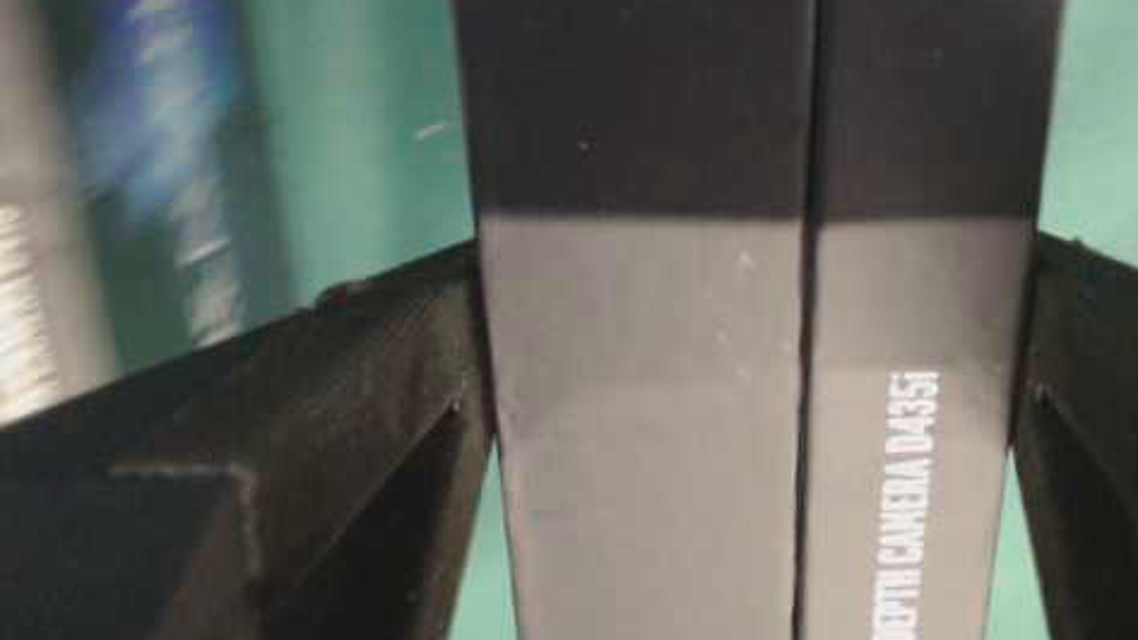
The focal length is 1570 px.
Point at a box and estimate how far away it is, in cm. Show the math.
Position in the image: (759, 107)
Edge pixels: (472, 180), (1040, 180)
Size in pixels = 1040 - 472 = 568 px
Real size ≈ 4.7 cm
Distance = focal length * real size / size in pixels = 1570 * 4.7 / 568 = 13.0 cm
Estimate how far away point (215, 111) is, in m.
0.246
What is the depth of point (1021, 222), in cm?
13.4
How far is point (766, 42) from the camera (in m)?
0.123
